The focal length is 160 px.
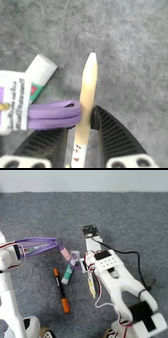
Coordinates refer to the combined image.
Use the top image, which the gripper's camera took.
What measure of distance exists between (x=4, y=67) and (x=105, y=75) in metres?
0.102

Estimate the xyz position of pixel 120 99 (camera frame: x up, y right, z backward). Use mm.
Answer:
(-15, 37, -154)

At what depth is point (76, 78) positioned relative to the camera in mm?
158

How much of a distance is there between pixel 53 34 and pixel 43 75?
43 millimetres

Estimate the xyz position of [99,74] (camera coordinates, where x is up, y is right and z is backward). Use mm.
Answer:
(10, 16, -155)

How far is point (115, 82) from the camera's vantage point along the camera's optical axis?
15.4cm

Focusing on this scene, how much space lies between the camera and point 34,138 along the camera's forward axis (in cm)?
9.1

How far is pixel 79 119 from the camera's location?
0.113 m

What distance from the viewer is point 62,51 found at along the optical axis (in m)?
0.158

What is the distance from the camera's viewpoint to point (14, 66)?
0.537ft

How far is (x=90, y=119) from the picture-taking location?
0.128m

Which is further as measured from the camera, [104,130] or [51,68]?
[51,68]

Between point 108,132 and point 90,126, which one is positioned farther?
point 90,126

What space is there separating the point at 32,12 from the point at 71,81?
3.04 inches

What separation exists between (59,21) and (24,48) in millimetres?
43

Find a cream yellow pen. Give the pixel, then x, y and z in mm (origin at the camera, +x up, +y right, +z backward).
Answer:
(88, 80), at (3, 4, -124)

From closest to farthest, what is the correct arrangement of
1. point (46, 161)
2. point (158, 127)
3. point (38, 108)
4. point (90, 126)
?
point (46, 161) < point (38, 108) < point (90, 126) < point (158, 127)

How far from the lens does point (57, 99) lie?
162mm
